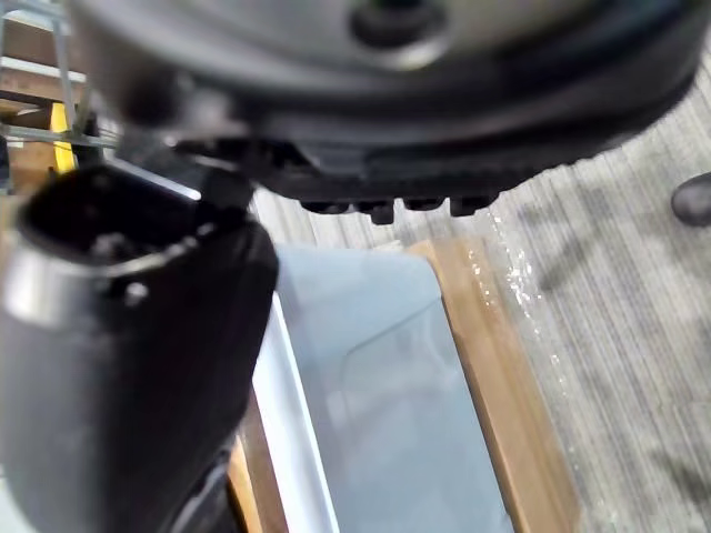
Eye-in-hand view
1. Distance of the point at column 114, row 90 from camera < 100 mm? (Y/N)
Y.
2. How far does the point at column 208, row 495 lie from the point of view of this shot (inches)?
2.9 in.
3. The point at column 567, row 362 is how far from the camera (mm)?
606 mm.
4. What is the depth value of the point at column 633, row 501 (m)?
0.576 m.
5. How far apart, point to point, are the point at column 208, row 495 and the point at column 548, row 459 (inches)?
29.9 in.
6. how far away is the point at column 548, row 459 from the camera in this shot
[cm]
64.9 cm.
